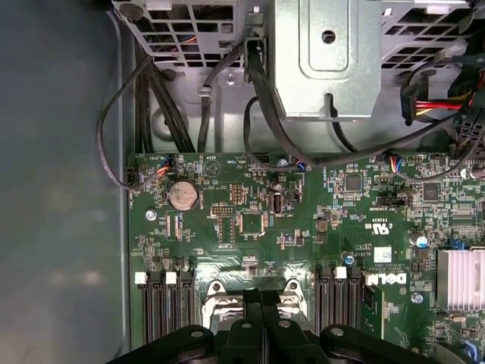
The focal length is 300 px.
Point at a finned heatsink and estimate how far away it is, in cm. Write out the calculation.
Position in the image: (460, 284)
Endpoints: (460, 250), (460, 309)
Apparent size = 309 − 250 = 59 px
True size ≈ 4.3 cm
Depth = focal length × true size / apparent size = 300 × 4.3 / 59 = 21.9 cm
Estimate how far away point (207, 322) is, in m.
0.206
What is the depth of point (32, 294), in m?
0.116
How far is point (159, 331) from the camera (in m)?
0.214
